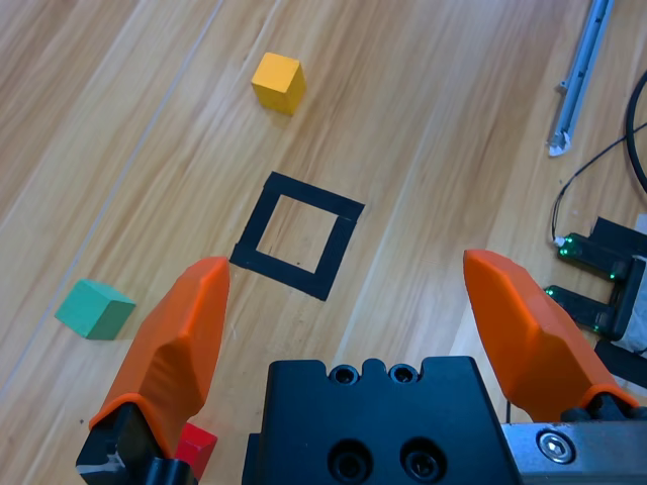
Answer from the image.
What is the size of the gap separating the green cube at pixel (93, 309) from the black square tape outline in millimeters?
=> 98 millimetres
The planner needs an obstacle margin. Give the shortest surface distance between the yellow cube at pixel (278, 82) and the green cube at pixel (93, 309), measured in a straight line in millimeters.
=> 233 millimetres
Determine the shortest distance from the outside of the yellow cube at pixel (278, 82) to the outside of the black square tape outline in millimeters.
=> 63 millimetres
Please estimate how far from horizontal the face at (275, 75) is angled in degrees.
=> 1 degree
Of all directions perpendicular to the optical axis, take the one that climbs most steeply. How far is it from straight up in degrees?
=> 74 degrees
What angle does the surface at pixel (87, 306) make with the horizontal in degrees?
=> 1 degree
